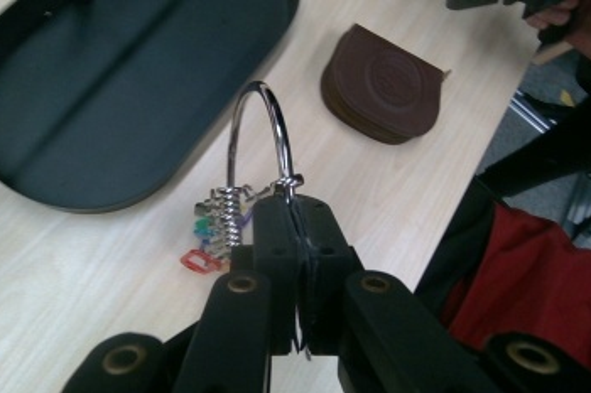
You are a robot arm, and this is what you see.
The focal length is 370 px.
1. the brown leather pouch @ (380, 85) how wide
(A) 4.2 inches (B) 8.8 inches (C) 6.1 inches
A
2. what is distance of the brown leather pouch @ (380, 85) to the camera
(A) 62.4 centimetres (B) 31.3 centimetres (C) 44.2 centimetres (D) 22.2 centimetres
B
